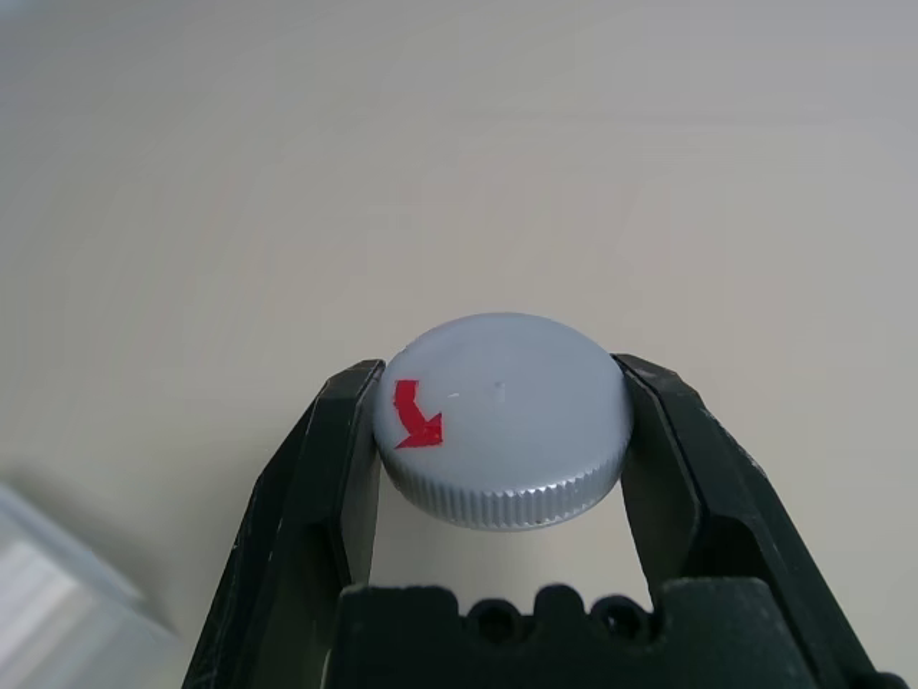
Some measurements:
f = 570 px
**Range to the cap?**
0.102 m.

**Let's figure out how wide the cap is.**
0.048 m.

